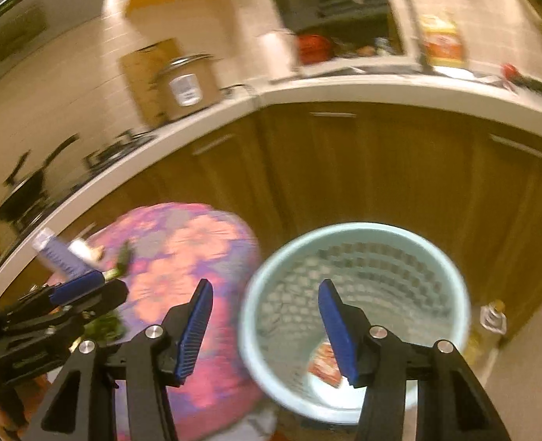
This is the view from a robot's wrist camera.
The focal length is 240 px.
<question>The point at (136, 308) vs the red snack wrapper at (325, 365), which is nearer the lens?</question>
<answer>point at (136, 308)</answer>
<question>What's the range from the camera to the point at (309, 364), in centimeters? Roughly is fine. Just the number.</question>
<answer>40</answer>
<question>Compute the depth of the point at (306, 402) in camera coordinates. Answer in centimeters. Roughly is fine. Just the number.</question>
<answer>17</answer>
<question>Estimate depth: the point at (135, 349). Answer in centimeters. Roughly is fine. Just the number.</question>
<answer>6</answer>
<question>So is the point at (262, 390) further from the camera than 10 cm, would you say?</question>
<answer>Yes</answer>
